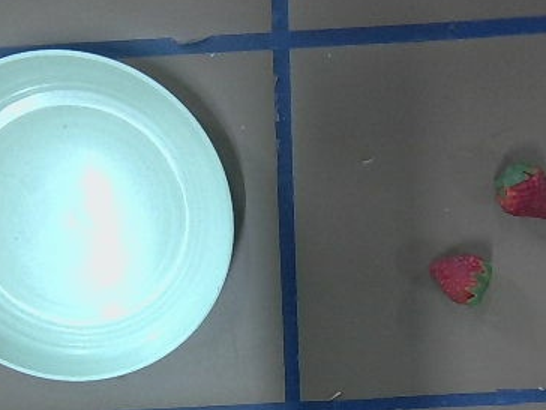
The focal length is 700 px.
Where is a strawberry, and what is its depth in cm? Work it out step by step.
Position in the image: (525, 192)
Edge pixels: (526, 164), (526, 215)
Span in pixels = 215 − 164 = 51 px
Physical span ≈ 3.0 cm
Distance from the camera = focal length × physical span ÷ span in pixels = 700 × 3.0 ÷ 51 = 41.2 cm
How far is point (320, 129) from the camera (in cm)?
42.5
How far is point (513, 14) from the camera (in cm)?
40.6
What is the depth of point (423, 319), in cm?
45.8
